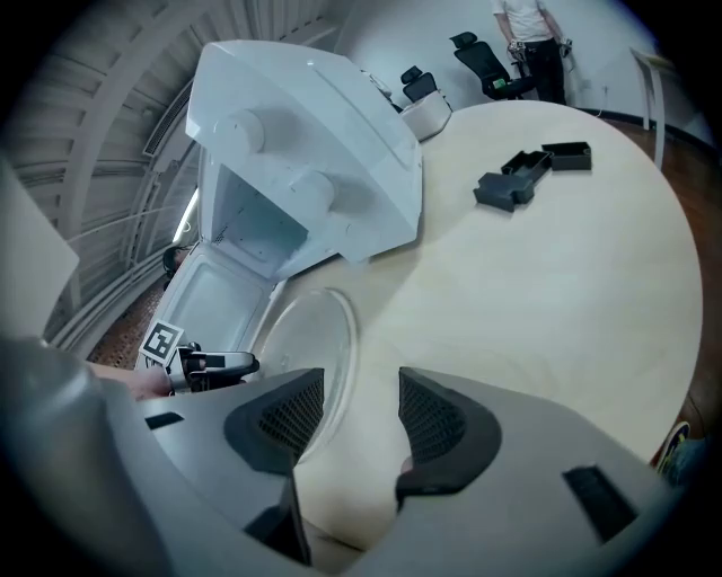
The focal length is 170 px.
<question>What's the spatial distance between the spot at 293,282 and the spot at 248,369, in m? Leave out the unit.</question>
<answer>0.237</answer>
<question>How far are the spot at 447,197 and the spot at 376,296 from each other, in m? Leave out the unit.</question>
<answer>0.151</answer>
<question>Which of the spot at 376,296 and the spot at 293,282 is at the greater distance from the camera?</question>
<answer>spot at 293,282</answer>
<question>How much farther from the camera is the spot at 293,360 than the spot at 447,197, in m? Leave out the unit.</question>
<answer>0.050</answer>
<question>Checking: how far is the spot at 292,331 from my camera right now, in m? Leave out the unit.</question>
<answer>0.281</answer>
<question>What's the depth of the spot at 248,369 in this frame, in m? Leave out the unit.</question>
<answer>0.232</answer>
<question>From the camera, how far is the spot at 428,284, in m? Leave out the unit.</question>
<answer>0.145</answer>
